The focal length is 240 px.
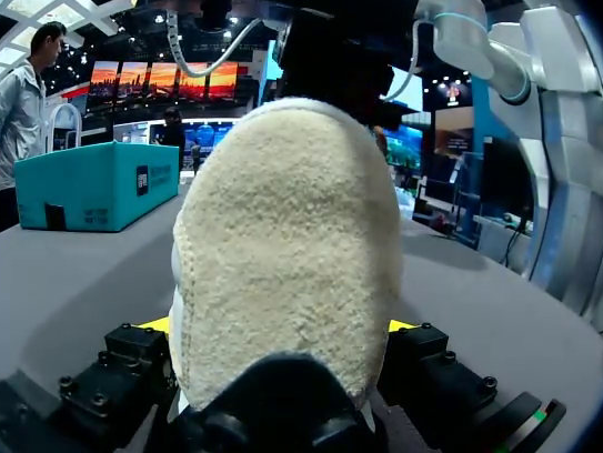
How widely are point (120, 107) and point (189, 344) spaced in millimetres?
6209

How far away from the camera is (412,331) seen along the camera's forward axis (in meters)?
0.07

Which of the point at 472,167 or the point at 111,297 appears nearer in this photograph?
the point at 111,297

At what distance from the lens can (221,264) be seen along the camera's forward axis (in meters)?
0.05

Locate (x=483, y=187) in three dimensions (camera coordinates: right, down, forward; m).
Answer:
(1.044, -0.227, 1.032)

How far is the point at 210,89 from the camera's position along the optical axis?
420.7 centimetres

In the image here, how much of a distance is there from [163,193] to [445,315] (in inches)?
22.85

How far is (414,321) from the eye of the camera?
0.542 feet

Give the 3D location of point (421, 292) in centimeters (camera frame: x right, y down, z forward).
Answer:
(12.3, 6.6, 21.1)

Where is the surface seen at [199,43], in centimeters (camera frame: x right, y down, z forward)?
(-216.8, -407.0, 365.3)

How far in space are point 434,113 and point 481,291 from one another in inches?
187.84

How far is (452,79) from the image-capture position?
3.21m

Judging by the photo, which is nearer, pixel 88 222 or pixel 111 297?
pixel 111 297

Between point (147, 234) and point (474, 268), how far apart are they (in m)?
0.49

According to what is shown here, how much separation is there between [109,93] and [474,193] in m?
7.08

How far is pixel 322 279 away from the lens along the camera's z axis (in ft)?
0.17

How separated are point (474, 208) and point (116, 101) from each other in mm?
6880

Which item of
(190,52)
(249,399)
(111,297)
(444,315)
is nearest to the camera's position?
(249,399)

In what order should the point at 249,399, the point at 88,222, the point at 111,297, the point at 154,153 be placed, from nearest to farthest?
the point at 249,399
the point at 111,297
the point at 88,222
the point at 154,153

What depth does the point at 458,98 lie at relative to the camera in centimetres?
321.0

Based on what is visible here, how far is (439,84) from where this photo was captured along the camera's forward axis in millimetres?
3519

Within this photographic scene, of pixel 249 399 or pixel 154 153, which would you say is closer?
pixel 249 399

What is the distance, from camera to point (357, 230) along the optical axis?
5.4cm
